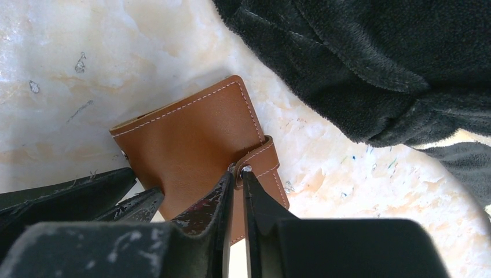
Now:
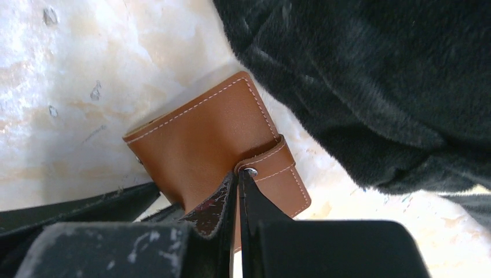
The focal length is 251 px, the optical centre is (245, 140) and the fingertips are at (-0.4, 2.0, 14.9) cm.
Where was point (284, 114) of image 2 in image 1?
[274, 83]
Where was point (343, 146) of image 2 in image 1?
[334, 103]
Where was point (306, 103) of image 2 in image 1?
[296, 62]
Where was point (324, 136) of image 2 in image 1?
[315, 98]
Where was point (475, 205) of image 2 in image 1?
[454, 160]
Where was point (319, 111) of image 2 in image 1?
[310, 70]
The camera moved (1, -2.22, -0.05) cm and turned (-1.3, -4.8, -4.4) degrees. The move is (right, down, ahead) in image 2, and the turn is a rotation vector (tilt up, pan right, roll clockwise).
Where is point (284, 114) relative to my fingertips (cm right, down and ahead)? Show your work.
In image 1: (274, 83)
Lens distortion: small
Corrected for the turn = (274, 83) rotated by (1.3, 4.8, 4.4) degrees = (300, 79)
Shift in y = 79 - 114 = -35 px
Pixels from centre = 79 - 140 = -61 px
Depth = (focal length × move down - pixels from centre × move ahead) / shift = (251 × (-2.22) - (-61) × (-0.05)) / (-35) = (-557.22 - 3.05) / (-35) = -560.27 / (-35) = 16.0 cm
Right of the camera = (x - centre x) × depth / focal length = (284 - 245) × 16.0 / 251 = 2.5 cm
Down from the camera = (y - centre y) × depth / focal length = (114 - 140) × 16.0 / 251 = -1.7 cm
From the fingertips = (right, down, depth) - fingertips = (2.5, -1.7, 16.0) - (-0.4, 2.0, 14.9) = (2.9, -3.7, 1.1) cm
Is that point where the fingertips would close? no
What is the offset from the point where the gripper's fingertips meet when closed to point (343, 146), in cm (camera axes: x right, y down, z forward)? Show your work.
In image 1: (334, 103)
Lens distortion: small
Corrected for the turn = (334, 103) rotated by (1.3, 4.8, 4.4) degrees = (362, 104)
Shift in y = 104 - 146 = -42 px
Pixels from centre = 104 - 140 = -36 px
Depth = (focal length × move down - pixels from centre × move ahead) / shift = (251 × (-2.22) - (-36) × (-0.05)) / (-42) = (-557.22 - 1.8) / (-42) = -559.02 / (-42) = 13.3 cm
Right of the camera = (x - centre x) × depth / focal length = (343 - 245) × 13.3 / 251 = 5.2 cm
Down from the camera = (y - centre y) × depth / focal length = (146 - 140) × 13.3 / 251 = 0.3 cm
From the fingertips = (right, down, depth) - fingertips = (5.2, 0.3, 13.3) - (-0.4, 2.0, 14.9) = (5.6, -1.7, -1.6) cm
Is that point where the fingertips would close? no
